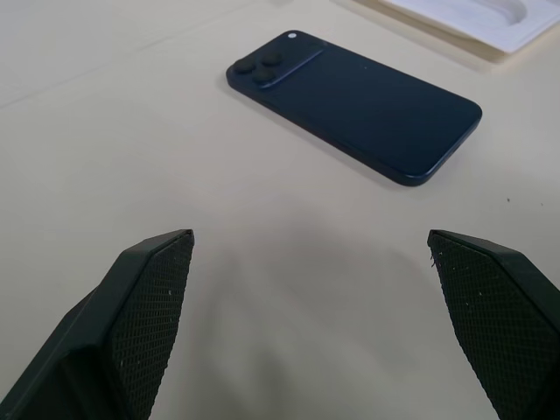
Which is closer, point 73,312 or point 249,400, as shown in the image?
point 73,312

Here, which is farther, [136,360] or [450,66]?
[450,66]

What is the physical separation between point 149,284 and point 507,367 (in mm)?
74

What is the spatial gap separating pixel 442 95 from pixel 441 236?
0.14 metres

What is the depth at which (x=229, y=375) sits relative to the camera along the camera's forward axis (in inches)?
4.71

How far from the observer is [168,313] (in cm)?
8.1

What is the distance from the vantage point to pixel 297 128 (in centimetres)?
20.9

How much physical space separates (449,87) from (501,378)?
199 mm

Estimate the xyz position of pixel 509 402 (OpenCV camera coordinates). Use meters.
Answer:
(0.044, 0.037, 0.067)

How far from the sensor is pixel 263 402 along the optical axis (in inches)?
4.56

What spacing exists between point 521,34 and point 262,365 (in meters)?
0.28

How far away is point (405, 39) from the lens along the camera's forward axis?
25.2 cm

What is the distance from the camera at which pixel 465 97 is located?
0.21m

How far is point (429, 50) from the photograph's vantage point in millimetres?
243

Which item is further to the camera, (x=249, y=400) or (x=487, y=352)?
(x=249, y=400)

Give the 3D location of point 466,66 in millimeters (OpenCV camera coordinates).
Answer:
(123, -100, 230)

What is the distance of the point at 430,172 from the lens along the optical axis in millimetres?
175

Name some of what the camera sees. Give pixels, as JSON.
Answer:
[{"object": "phone", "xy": [358, 101]}]
